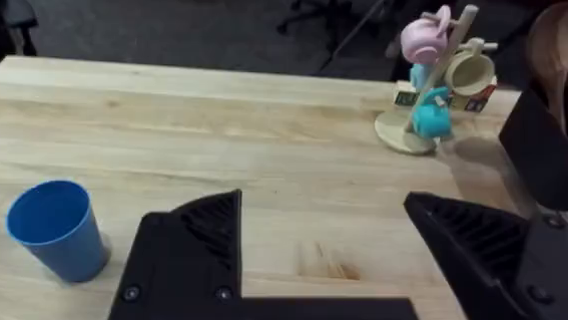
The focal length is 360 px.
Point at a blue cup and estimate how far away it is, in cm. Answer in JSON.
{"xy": [54, 230], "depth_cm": 40.8}
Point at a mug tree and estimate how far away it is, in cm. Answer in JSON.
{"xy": [433, 84], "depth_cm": 51.0}
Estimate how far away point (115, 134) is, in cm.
55.5
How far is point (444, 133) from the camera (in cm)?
52.7
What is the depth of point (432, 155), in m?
0.542
